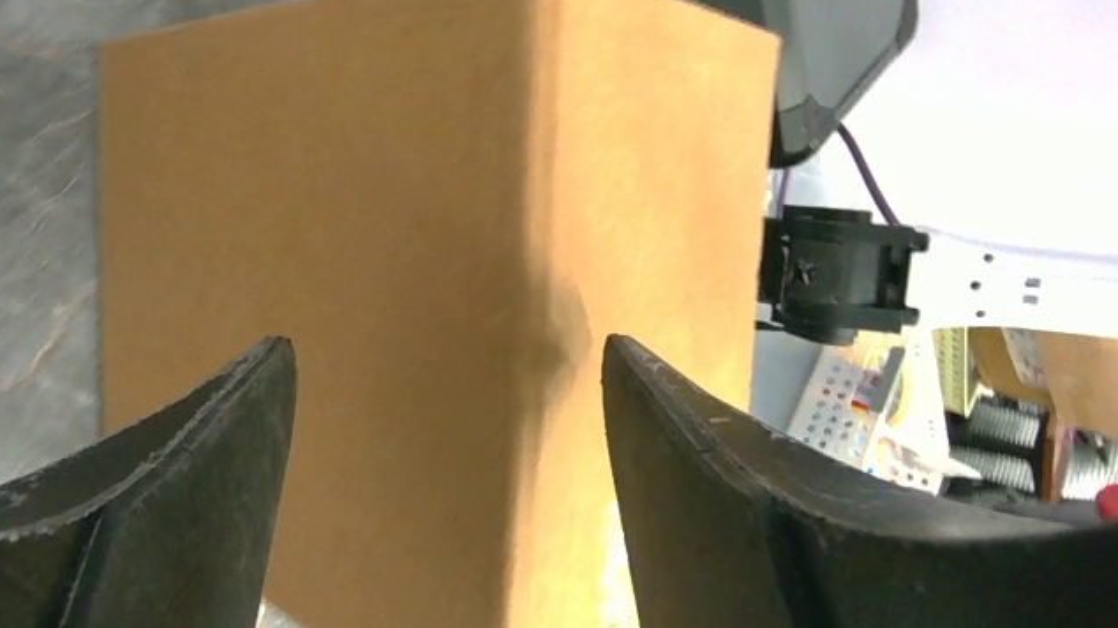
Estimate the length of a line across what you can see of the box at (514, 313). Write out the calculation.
Real size ≈ 21.3 cm
Endpoints: (103, 313), (753, 313)
Size in pixels = 753 − 103 = 650 px
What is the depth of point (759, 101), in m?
0.203
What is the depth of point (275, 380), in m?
0.128
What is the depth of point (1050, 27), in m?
0.620
